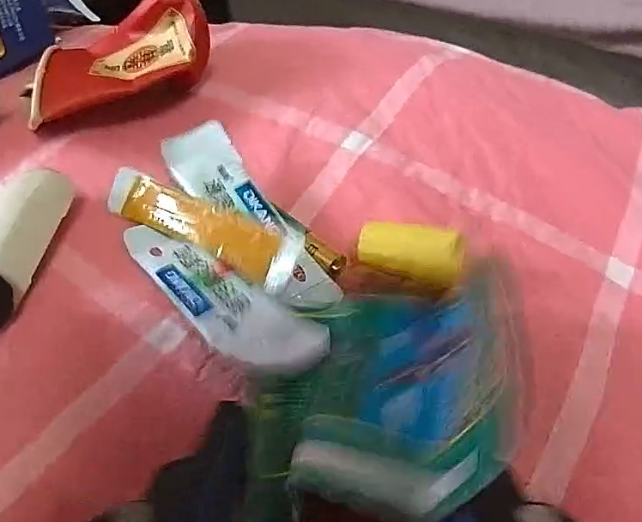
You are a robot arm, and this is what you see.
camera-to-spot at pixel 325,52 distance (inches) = 9.1
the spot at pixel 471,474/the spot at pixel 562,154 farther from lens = spot at pixel 562,154
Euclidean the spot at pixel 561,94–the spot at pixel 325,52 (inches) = 4.3
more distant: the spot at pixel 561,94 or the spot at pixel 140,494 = spot at pixel 561,94
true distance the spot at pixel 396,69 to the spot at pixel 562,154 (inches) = 3.2
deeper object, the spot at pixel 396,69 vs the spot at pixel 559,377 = spot at pixel 396,69
